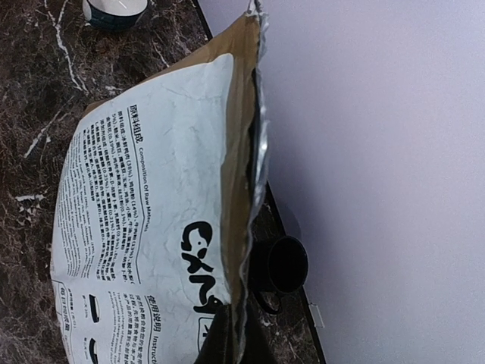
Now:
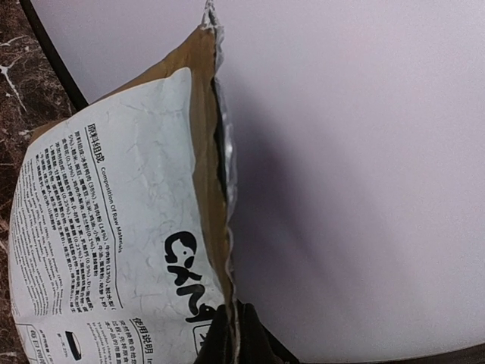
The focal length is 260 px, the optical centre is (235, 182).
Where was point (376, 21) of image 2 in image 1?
out of view
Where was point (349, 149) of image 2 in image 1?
[447, 292]
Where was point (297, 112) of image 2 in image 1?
[430, 264]
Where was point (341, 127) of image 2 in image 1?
[449, 280]
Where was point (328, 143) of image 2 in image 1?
[438, 285]
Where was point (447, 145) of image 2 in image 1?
out of view
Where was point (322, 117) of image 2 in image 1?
[442, 272]
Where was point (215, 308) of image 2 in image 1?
on the gripper
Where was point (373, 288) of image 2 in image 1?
out of view
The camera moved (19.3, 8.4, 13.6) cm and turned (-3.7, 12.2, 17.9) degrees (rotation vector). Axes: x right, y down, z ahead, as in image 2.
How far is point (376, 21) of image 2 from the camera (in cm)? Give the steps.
Match in image 1: out of view, so can't triangulate
Estimated depth ~ 16.7 cm
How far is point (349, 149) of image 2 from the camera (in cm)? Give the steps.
Match in image 1: (447, 292)
Lens distortion: too large to triangulate
Estimated depth ~ 23.2 cm
